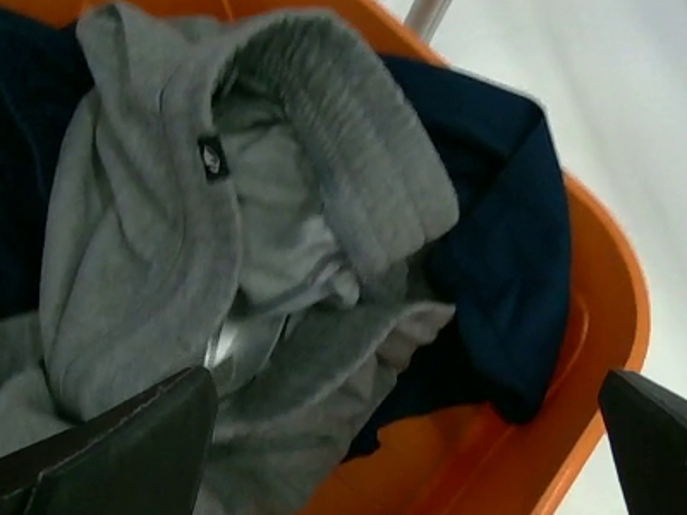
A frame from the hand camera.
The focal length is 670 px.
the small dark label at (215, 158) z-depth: 26.9 cm
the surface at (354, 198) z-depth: 29.4 cm
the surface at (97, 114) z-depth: 35.3 cm
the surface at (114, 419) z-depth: 11.1 cm
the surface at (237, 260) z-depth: 26.8 cm
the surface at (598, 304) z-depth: 33.9 cm
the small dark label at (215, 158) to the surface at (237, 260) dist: 4.0 cm
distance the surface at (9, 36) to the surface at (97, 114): 5.0 cm
